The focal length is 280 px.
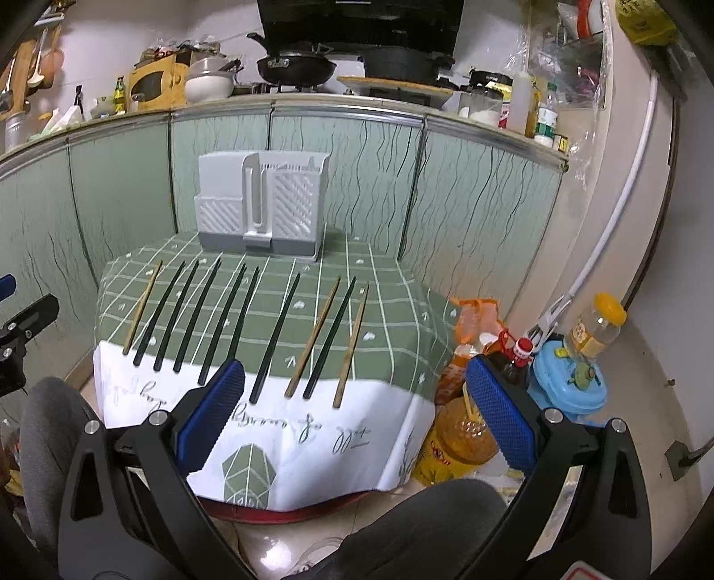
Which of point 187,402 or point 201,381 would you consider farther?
point 201,381

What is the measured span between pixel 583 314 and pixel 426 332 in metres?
0.590

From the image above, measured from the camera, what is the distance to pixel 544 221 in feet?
2.214

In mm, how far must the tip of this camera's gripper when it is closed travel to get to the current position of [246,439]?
165

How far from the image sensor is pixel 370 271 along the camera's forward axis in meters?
0.493

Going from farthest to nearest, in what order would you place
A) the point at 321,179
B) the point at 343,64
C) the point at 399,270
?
the point at 343,64 → the point at 399,270 → the point at 321,179

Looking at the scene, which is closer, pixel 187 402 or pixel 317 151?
pixel 187 402

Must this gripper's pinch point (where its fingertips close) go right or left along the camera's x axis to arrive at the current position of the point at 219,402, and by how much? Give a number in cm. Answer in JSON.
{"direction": "left", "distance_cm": 4.9}

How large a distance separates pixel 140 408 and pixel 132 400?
0.054 ft

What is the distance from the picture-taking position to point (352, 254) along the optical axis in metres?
0.541

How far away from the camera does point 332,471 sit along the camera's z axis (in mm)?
225

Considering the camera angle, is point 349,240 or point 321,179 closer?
point 321,179

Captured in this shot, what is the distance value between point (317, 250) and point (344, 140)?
39.6 centimetres

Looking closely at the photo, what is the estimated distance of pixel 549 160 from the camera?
581mm

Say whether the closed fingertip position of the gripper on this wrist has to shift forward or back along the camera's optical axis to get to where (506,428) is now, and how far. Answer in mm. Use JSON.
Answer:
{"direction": "back", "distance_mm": 58}

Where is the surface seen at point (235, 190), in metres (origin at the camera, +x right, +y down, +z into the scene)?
(-0.207, -0.167, 0.429)

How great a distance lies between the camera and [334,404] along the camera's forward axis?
26.2cm

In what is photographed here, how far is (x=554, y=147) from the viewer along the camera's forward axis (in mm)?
579

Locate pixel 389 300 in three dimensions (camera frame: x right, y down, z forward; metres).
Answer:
(0.056, 0.023, 0.426)

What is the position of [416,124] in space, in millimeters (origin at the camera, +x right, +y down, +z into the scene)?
(167, -432, 632)

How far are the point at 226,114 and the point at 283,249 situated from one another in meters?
0.600

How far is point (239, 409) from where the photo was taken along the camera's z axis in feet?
0.790

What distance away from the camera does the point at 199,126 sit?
0.720 meters

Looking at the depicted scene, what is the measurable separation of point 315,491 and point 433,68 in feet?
3.778

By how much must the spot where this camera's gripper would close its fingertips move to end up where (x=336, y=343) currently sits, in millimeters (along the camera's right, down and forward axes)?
(-23, 36, 210)

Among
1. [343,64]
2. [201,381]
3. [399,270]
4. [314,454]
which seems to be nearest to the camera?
[314,454]

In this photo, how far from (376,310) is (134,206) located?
36.00 inches
